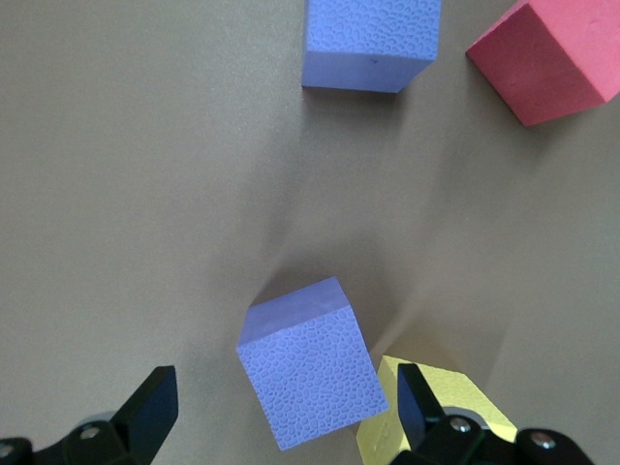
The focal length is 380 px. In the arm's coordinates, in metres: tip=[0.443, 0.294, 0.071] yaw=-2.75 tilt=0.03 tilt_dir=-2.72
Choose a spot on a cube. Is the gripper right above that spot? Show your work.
Cube: at (302, 353)
Going straight down, the gripper lands at: (288, 351)
Gap right in the image: about 0.007 m
Gap up in the image: about -0.001 m
Image right, in the arm's axes = (cos(yaw), sin(yaw)) = (cos(-2.75), sin(-2.75)) = (-0.924, -0.382)
Image up, in the arm's axes = (-sin(yaw), cos(yaw)) = (0.382, -0.924)
Move = gap right * image right + gap up * image up = 0.007 * (-0.924, -0.382) + (-0.001) * (0.382, -0.924) = (-0.007, -0.002) m
New position = tip + move = (0.443, 0.294) + (-0.007, -0.002) = (0.436, 0.292) m
Distance to move = sqrt((-0.007)^2 + (-0.002)^2) = 0.007 m
Lined up (within 0.02 m)? 0.007 < 0.02, so yes
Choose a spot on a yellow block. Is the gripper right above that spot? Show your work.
Yellow block: at (382, 440)
Going straight down, the gripper lands at: (288, 351)
Gap right in the image: about 0.052 m
Gap up in the image: about -0.067 m
Image right, in the arm's axes = (cos(yaw), sin(yaw)) = (cos(-2.75), sin(-2.75)) = (-0.924, -0.382)
Image up, in the arm's axes = (-sin(yaw), cos(yaw)) = (0.382, -0.924)
Move = gap right * image right + gap up * image up = 0.052 * (-0.924, -0.382) + (-0.067) * (0.382, -0.924) = (-0.074, 0.042) m
New position = tip + move = (0.443, 0.294) + (-0.074, 0.042) = (0.369, 0.336) m
Distance to move = sqrt((-0.074)^2 + 0.042^2) = 0.085 m
Lined up (within 0.02 m)? 0.085 >= 0.02, so no
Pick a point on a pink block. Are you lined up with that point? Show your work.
Pink block: at (549, 55)
Going straight down, the gripper lands at: (288, 351)
Gap right in the image: about 0.131 m
Gap up in the image: about 0.143 m
Image right, in the arm's axes = (cos(yaw), sin(yaw)) = (cos(-2.75), sin(-2.75)) = (-0.924, -0.382)
Image up, in the arm's axes = (-sin(yaw), cos(yaw)) = (0.382, -0.924)
Move = gap right * image right + gap up * image up = 0.131 * (-0.924, -0.382) + 0.143 * (0.382, -0.924) = (-0.066, -0.182) m
New position = tip + move = (0.443, 0.294) + (-0.066, -0.182) = (0.377, 0.112) m
Distance to move = sqrt((-0.066)^2 + (-0.182)^2) = 0.194 m
Lined up (within 0.02 m)? 0.194 >= 0.02, so no
